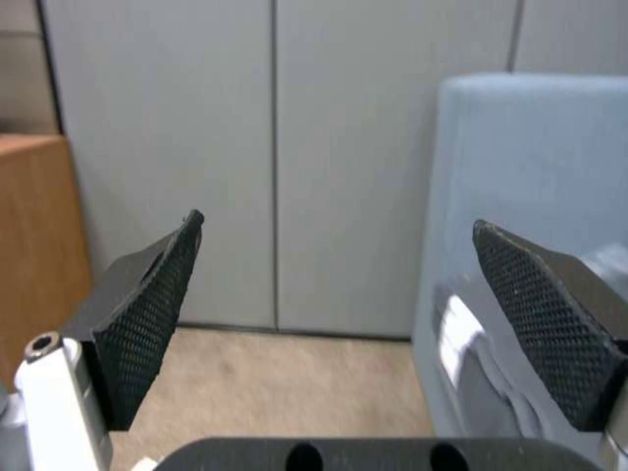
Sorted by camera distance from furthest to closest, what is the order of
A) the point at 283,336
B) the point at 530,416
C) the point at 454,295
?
1. the point at 283,336
2. the point at 454,295
3. the point at 530,416

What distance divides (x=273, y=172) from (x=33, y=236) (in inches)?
21.97

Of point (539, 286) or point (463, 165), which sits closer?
point (539, 286)

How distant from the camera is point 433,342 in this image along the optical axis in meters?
0.70

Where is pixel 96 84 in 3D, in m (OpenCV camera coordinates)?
(-0.533, -0.291, 0.775)

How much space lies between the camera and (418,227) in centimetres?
82.3

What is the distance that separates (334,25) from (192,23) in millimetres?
326

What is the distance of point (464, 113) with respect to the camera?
59.9cm

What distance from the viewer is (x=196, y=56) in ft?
2.45

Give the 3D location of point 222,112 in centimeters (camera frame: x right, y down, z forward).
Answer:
(-22.3, -23.7, 77.7)

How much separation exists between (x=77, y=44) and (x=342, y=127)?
2.132ft

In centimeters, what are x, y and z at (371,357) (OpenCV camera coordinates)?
(15.7, 23.7, 87.4)

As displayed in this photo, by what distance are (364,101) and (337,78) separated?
7.4cm

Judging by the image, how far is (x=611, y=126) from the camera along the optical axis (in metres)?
0.57

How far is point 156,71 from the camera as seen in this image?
760 mm

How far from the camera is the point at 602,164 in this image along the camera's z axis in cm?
58.6

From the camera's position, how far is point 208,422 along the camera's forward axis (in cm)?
69.9

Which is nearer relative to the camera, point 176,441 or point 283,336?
point 176,441

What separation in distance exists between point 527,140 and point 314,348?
2.029ft

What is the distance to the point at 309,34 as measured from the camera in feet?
2.37

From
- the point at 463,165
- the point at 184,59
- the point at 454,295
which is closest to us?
the point at 454,295

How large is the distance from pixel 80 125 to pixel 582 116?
1.11m

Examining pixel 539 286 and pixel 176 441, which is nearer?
pixel 539 286
